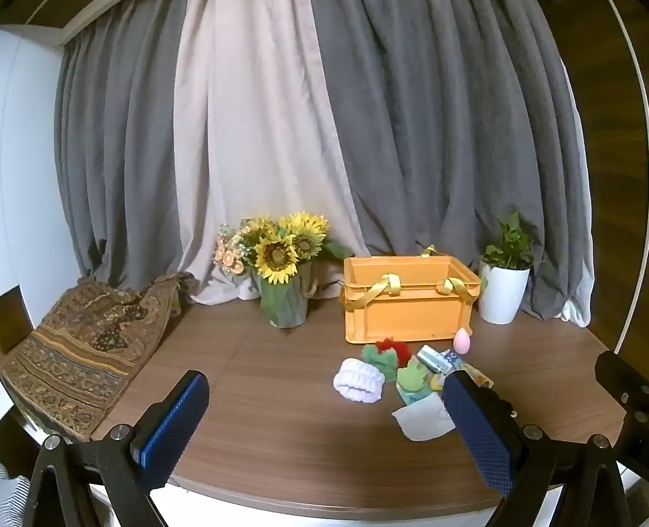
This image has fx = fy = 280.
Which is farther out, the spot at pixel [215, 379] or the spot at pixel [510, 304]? The spot at pixel [510, 304].
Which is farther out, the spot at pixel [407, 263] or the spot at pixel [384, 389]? The spot at pixel [407, 263].
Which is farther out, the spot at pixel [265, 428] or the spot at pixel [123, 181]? The spot at pixel [123, 181].
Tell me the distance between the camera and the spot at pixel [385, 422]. 38.3 centimetres.
